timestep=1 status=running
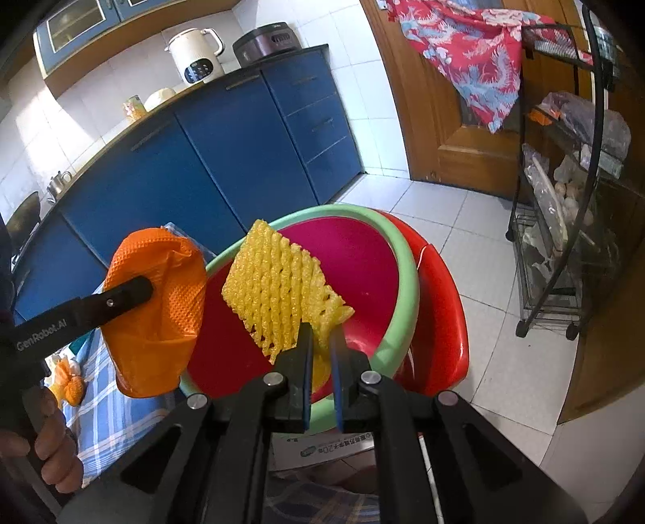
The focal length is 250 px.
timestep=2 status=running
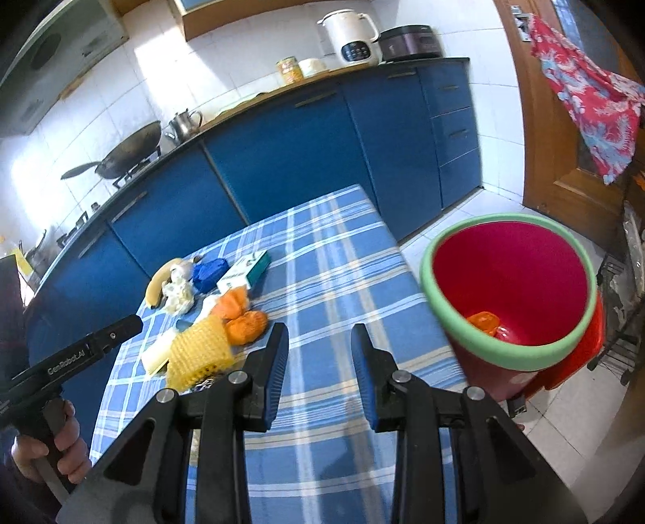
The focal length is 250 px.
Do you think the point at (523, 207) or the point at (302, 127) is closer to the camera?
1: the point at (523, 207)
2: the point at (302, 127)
2
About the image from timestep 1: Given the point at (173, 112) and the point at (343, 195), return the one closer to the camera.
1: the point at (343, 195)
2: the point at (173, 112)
2
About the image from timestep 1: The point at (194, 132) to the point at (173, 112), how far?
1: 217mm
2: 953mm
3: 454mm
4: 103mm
4
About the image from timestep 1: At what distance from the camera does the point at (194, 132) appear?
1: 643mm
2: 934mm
1
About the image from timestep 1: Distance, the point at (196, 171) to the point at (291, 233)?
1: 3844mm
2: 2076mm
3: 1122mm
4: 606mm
4
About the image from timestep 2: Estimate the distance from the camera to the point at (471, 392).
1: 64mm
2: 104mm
1
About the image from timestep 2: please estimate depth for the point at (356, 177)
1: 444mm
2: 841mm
2
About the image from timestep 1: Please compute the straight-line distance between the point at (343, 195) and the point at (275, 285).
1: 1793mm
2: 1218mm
2
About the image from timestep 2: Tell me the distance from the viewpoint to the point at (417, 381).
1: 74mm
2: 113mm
1
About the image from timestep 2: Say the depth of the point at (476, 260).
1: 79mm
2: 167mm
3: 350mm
3
